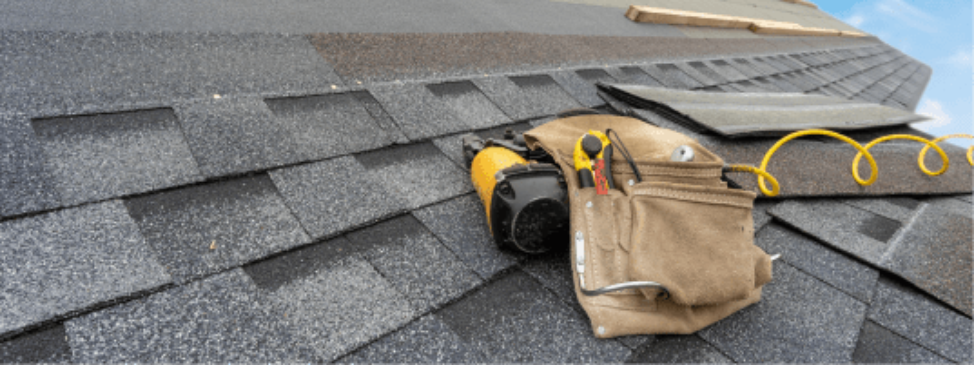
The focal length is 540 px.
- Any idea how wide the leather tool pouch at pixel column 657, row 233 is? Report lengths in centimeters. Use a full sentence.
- The width of the leather tool pouch at pixel column 657, row 233 is 27.3 centimeters.
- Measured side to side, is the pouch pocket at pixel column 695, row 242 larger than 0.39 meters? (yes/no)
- No.
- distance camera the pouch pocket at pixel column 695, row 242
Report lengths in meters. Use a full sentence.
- The estimated depth of the pouch pocket at pixel column 695, row 242 from the camera is 0.571 meters.
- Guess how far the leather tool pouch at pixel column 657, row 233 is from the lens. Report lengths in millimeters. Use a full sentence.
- Relative to the camera, the leather tool pouch at pixel column 657, row 233 sits at a depth of 573 millimeters.
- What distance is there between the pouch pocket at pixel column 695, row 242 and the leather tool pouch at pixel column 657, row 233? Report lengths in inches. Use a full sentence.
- The straight-line distance between the pouch pocket at pixel column 695, row 242 and the leather tool pouch at pixel column 657, row 233 is 1.6 inches.
